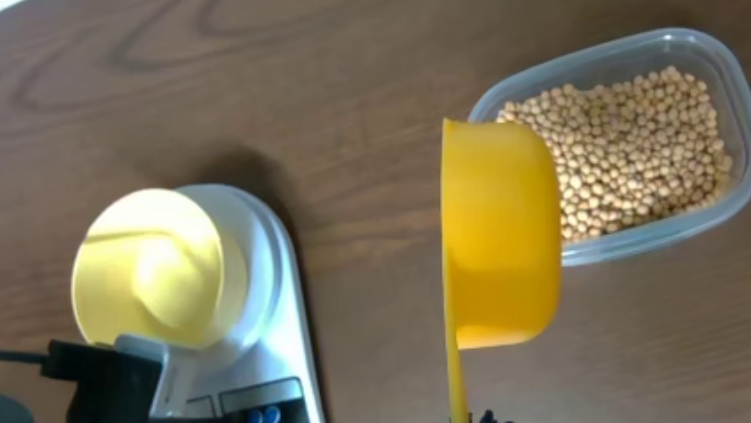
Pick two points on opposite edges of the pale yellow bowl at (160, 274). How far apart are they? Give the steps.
Real span ≈ 11.8 cm
Edges: (76, 264), (246, 271)
Span in the image = √((246 − 76)² + (271 − 264)²) = 170 px
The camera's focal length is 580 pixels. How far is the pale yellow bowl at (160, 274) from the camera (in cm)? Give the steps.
Distance from the camera = focal length × real span / span in the image = 580 × 11.8 / 170 = 40.3 cm
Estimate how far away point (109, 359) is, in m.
0.308
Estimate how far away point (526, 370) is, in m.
0.391
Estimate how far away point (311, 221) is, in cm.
44.6
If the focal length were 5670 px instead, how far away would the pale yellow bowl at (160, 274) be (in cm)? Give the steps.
Distance from the camera = focal length × real span / span in the image = 5670 × 11.8 / 170 = 393.6 cm
